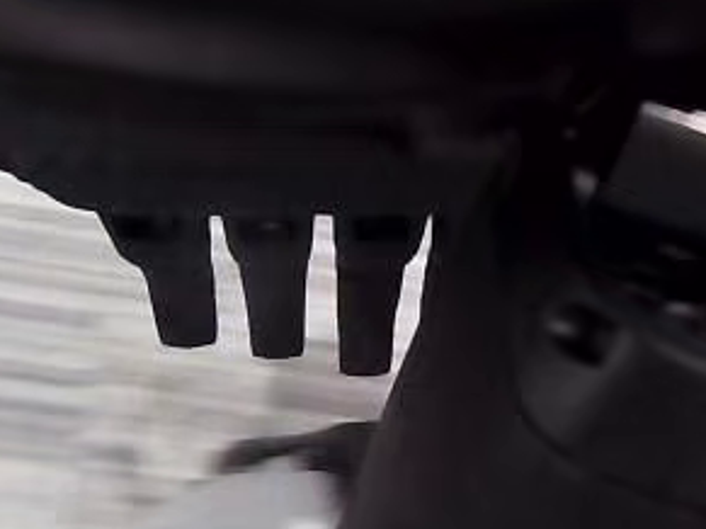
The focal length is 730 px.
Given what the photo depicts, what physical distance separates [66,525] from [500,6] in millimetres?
654

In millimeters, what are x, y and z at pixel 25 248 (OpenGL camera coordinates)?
(-285, 11, -655)

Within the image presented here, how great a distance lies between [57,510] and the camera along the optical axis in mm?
603

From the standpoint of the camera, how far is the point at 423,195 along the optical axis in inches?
2.64

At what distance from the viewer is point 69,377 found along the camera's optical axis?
63.1cm

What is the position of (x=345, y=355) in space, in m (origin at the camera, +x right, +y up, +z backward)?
(-0.002, -0.020, -0.158)

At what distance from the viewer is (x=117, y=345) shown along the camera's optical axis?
64.0 cm

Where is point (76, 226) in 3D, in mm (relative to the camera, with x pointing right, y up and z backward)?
(-243, 30, -664)

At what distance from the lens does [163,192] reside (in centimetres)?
6.8

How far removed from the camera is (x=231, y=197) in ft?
0.226

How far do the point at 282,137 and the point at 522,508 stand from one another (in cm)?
3.4

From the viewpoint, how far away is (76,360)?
2.081ft

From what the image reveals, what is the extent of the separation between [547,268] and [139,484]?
2.052 ft

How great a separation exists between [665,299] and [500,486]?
1.8cm

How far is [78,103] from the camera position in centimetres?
5.5

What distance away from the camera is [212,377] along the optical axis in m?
0.640

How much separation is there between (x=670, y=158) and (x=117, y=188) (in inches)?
1.81
